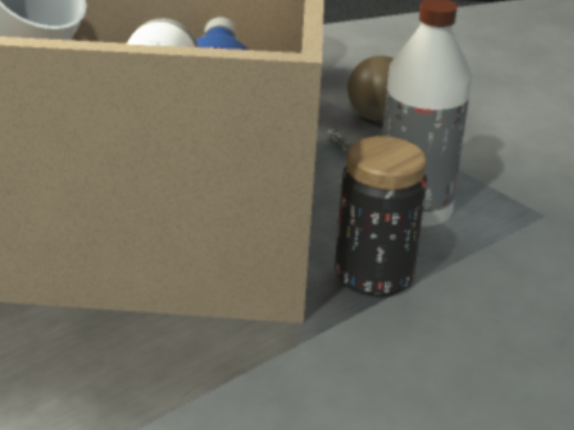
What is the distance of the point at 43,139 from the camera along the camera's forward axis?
0.804 m

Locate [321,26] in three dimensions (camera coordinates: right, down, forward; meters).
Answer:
(0.025, -0.135, 0.817)

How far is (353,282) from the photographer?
0.912m

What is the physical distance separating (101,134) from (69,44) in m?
0.069

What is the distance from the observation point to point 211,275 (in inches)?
33.92

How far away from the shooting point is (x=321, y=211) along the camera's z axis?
1020mm

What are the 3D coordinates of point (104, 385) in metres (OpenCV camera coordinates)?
(-0.130, 0.121, 0.809)

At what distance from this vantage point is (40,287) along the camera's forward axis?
874 mm

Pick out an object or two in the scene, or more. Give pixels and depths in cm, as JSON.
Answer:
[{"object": "bottle", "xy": [431, 102], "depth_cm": 94.2}, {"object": "jar", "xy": [380, 215], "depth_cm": 87.2}]

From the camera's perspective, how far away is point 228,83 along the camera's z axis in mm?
775

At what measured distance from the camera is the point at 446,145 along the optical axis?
0.968m

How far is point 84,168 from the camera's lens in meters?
0.815
